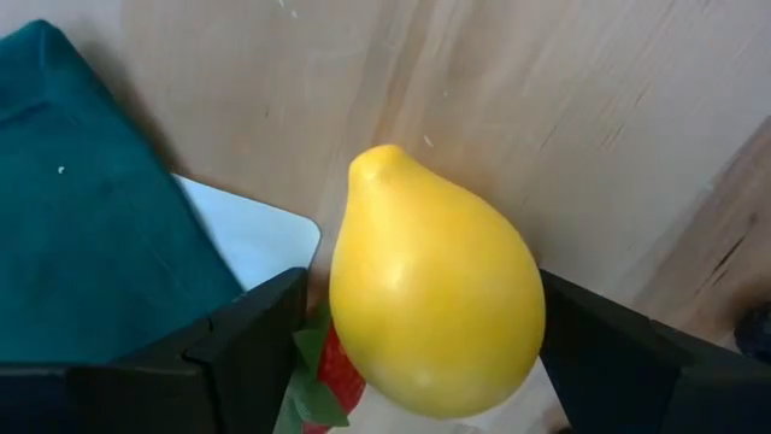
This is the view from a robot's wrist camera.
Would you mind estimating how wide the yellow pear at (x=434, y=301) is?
50 mm
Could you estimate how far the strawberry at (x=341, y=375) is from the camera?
104 mm
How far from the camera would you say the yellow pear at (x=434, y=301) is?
75 mm
